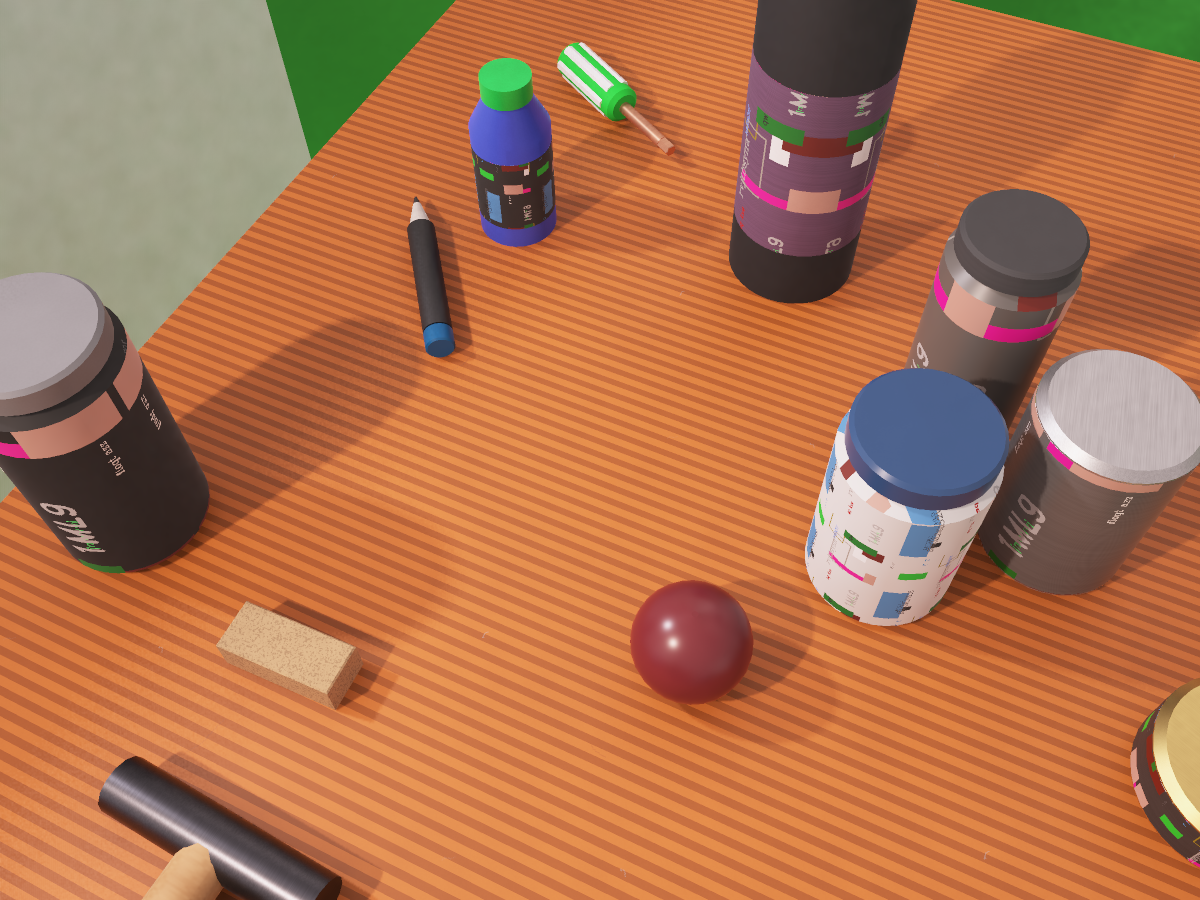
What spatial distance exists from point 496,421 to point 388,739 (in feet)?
0.62

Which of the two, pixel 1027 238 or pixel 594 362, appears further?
pixel 594 362

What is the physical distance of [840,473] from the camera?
0.49 metres

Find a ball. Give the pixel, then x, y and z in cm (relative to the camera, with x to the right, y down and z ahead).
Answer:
(691, 642), at (4.0, 8.4, 49.3)

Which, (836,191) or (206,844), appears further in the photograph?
(836,191)

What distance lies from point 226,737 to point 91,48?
734mm

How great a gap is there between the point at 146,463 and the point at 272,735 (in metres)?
0.14

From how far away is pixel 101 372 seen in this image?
481 mm

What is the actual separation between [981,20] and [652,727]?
60.1 centimetres

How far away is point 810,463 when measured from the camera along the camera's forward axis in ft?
2.00

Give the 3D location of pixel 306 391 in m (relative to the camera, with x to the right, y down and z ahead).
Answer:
(-0.168, -0.033, 0.642)

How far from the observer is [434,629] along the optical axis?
557 millimetres

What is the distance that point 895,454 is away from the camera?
18.35 inches

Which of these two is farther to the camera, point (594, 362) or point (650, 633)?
point (594, 362)

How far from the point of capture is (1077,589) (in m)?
0.55

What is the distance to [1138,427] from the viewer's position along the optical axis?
0.49 meters

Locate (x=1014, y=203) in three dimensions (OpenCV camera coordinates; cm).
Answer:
(19.1, -11.3, 51.7)

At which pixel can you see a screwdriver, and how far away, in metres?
(606, 90), 0.755 metres

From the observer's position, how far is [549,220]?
70.3cm
